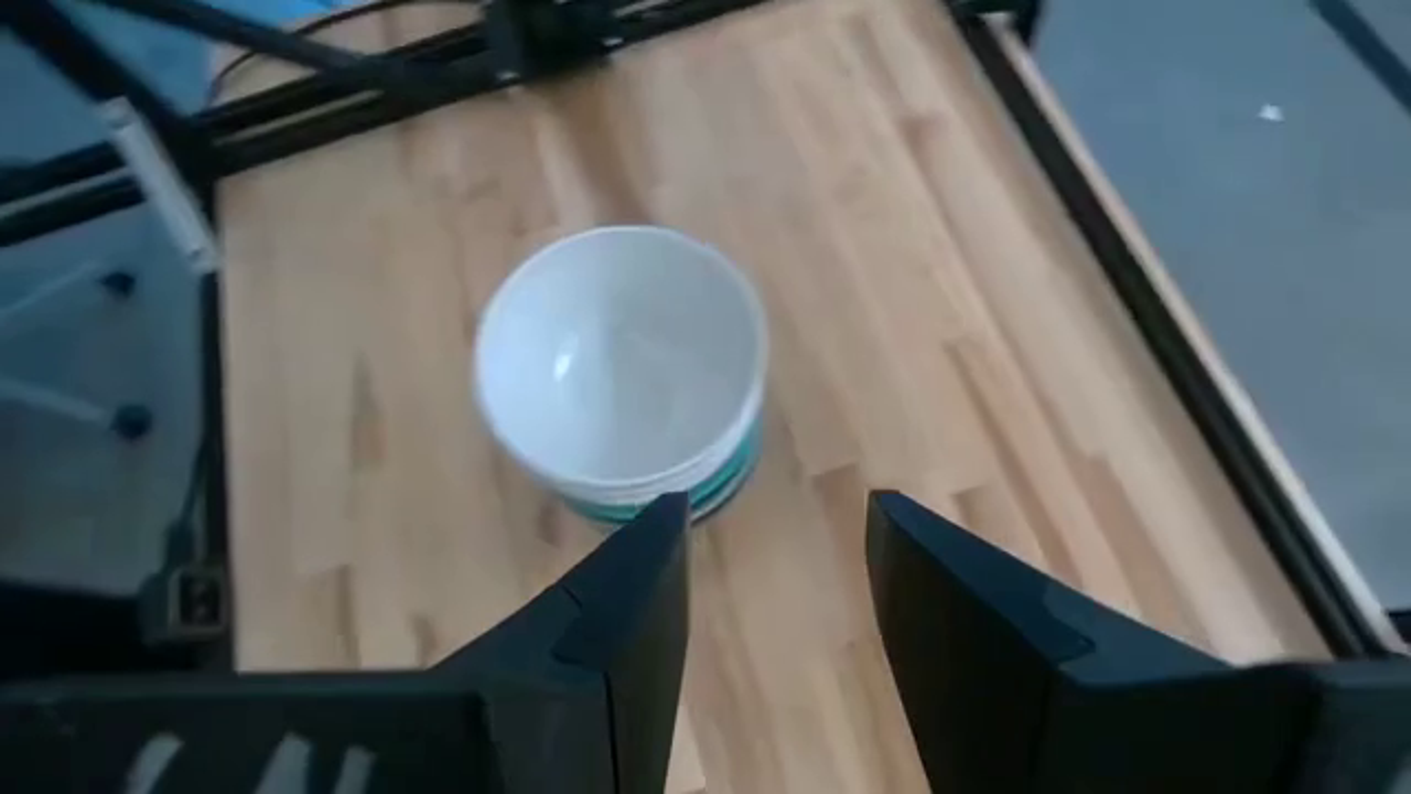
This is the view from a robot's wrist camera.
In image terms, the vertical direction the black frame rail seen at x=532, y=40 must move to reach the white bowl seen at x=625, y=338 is down.
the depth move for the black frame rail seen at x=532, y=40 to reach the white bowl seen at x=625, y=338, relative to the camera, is closer
